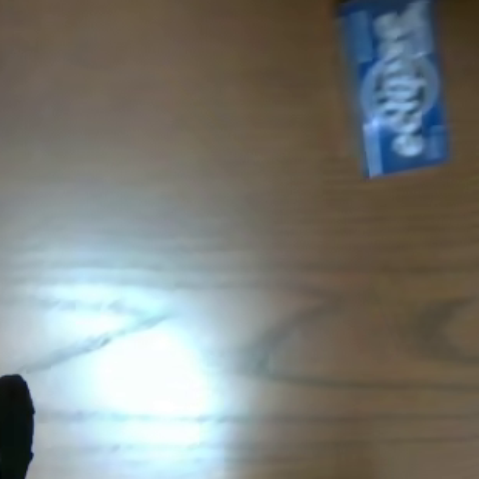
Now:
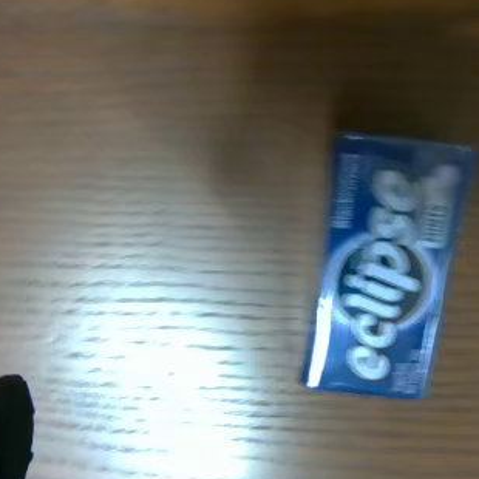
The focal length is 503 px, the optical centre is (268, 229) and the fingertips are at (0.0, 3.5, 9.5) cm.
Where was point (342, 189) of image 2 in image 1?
[356, 36]
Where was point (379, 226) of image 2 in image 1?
[387, 53]
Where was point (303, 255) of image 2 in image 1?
[333, 92]
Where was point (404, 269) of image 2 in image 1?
[412, 74]
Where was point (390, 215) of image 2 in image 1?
[392, 43]
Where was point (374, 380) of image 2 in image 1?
[414, 156]
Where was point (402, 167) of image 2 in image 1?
[389, 10]
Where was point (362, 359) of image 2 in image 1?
[402, 144]
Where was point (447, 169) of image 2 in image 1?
[418, 1]
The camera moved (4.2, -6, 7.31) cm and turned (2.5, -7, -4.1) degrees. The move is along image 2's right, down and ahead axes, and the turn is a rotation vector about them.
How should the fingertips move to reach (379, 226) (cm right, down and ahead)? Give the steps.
Same point in image 1: (387, 53)
Lens distortion: small
Without the rotation = (387, 53) rotated by (-2.5, 7, 4.1) degrees = (464, 82)
Shift in y = 82 - 226 = -144 px
Pixels from centre = 82 - 229 = -147 px
Depth = (focal length · move down - pixels from centre · move ahead) / shift = (503 · (-6) - (-147) · 7.31) / (-144) = (-3018 - (-1074.57)) / (-144) = -1943.43 / (-144) = 13.5 cm
Right of the camera = (x - centre x) · depth / focal length = (379 - 268) · 13.5 / 503 = 3.0 cm
Down from the camera = (y - centre y) · depth / focal length = (226 - 229) · 13.5 / 503 = -0.1 cm
Offset = (right, down, depth) - fingertips = (3.0, -0.1, 13.5) - (0.0, 3.5, 9.5) = (3.0, -3.6, 4.0) cm
Between the fingers? no
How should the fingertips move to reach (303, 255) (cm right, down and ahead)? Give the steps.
Same point in image 1: (333, 92)
Lens distortion: small
Without the rotation = (333, 92) rotated by (-2.5, 7, 4.1) degrees = (405, 120)
Shift in y = 120 - 255 = -135 px
Pixels from centre = 120 - 229 = -109 px
Depth = (focal length · move down - pixels from centre · move ahead) / shift = (503 · (-6) - (-109) · 7.31) / (-135) = (-3018 - (-796.79)) / (-135) = -2221.21 / (-135) = 16.5 cm
Right of the camera = (x - centre x) · depth / focal length = (303 - 268) · 16.5 / 503 = 1.1 cm
Down from the camera = (y - centre y) · depth / focal length = (255 - 229) · 16.5 / 503 = 0.9 cm
Offset = (right, down, depth) - fingertips = (1.1, 0.9, 16.5) - (0.0, 3.5, 9.5) = (1.1, -2.6, 7.0) cm
Between the fingers? no
